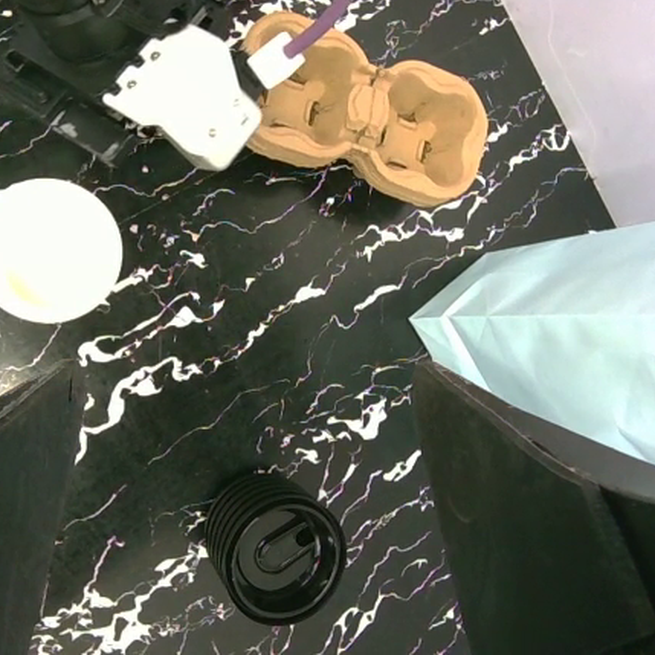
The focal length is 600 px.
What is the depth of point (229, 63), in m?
0.300
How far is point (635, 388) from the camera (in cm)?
34.2
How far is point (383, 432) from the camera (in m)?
0.528
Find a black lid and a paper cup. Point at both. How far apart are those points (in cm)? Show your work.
Black lid: at (275, 544), depth ~ 42.7 cm
Paper cup: at (45, 249), depth ~ 36.2 cm
Difference in the image plane ~ 25.0 cm
Depth difference = 42.7 - 36.2 = 6.5 cm
Total distance = sqrt(difference in the image plane**2 + depth difference**2) = sqrt(25.0**2 + 6.5**2) = 25.8 cm
